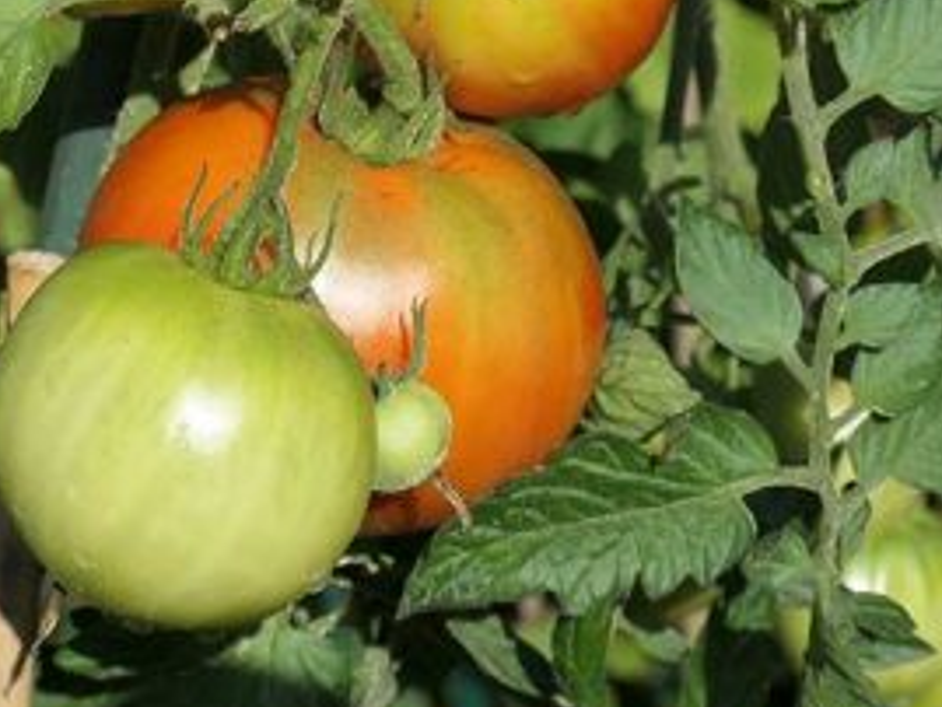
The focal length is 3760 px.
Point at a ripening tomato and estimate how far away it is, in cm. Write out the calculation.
Position in the image: (397, 260)
Endpoints: (159, 120), (593, 379)
Apparent size = sqrt((593 - 159)^2 + (379 - 120)^2) = 505 px
Real size: about 7.5 cm
Distance from the camera = focal length * real size / apparent size = 3760 * 7.5 / 505 = 55.8 cm
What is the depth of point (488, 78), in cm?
58.1
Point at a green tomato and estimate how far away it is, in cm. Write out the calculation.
Position in the image: (176, 439)
Endpoints: (15, 323), (337, 554)
Apparent size = sqrt((337 - 15)^2 + (554 - 323)^2) = 396 px
Real size: about 5.4 cm
Distance from the camera = focal length * real size / apparent size = 3760 * 5.4 / 396 = 51.3 cm
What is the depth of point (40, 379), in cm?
51.8
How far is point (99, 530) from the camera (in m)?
0.513
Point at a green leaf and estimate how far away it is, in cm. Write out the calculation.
Position in the image: (607, 523)
Endpoints: (407, 589), (775, 463)
Apparent size = sqrt((775 - 407)^2 + (589 - 463)^2) = 389 px
Real size: about 5.6 cm
Distance from the camera = focal length * real size / apparent size = 3760 * 5.6 / 389 = 54.1 cm
